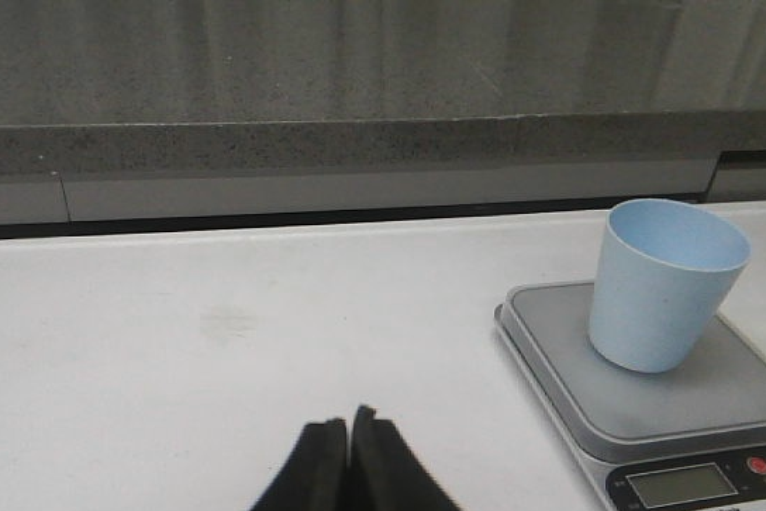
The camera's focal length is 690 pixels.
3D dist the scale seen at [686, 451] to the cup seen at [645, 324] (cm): 7.3
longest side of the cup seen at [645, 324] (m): 0.100
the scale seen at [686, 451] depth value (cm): 38.4
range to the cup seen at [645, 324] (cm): 38.9
